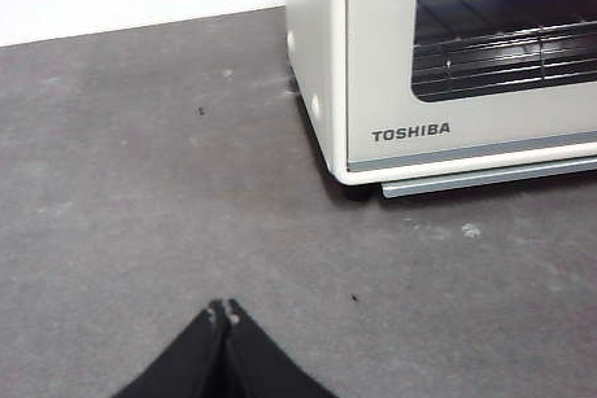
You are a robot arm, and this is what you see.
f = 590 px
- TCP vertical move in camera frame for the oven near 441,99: up
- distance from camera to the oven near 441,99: 306mm
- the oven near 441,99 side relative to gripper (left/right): right
